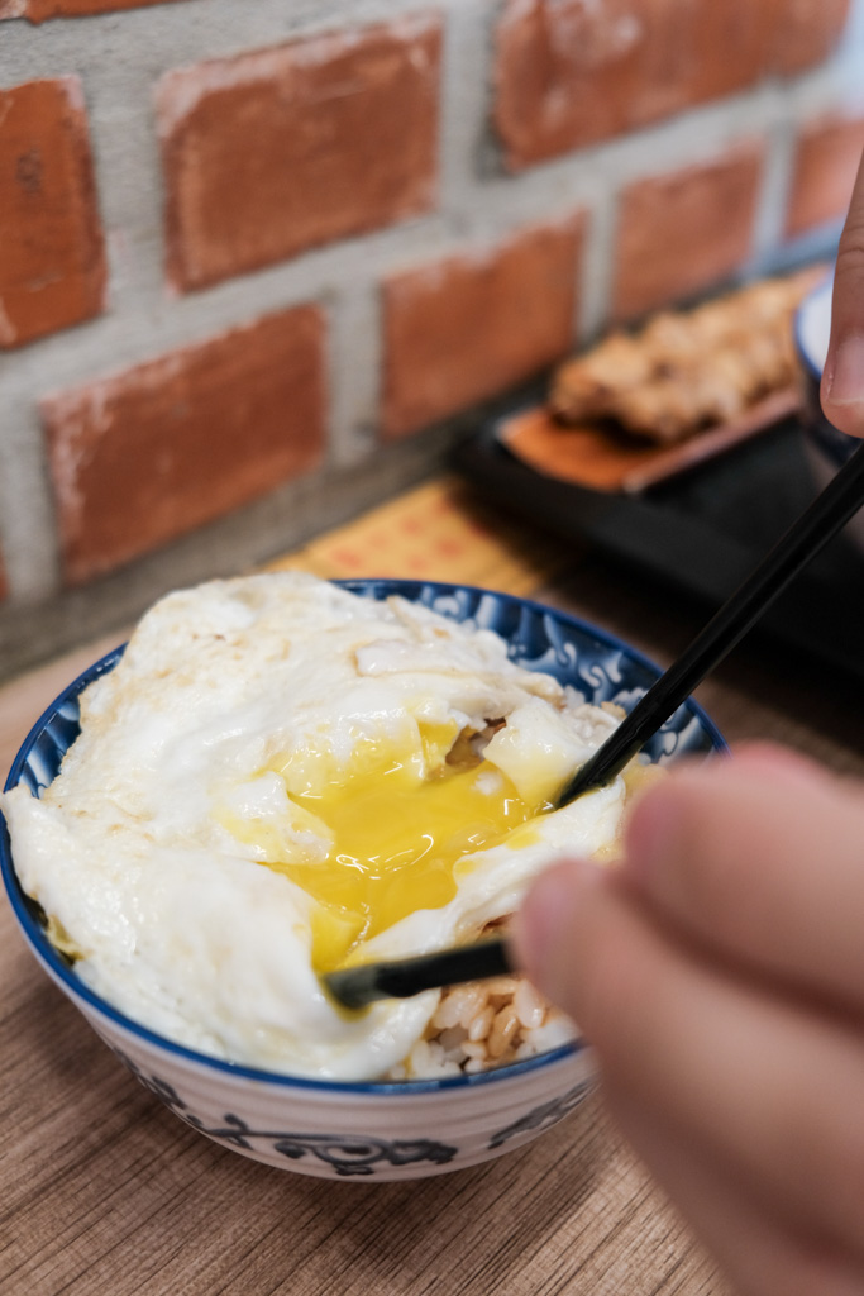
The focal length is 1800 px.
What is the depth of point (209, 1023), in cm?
34.7
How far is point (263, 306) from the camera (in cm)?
52.2
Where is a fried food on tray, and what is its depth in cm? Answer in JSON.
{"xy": [687, 366], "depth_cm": 62.0}
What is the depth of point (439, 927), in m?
0.36
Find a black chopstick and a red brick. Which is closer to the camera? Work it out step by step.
Black chopstick: pixel (418, 973), depth ≈ 32.4 cm
Red brick: pixel (184, 438), depth ≈ 51.7 cm
Compare the depths: 32.4 < 51.7
Answer: black chopstick
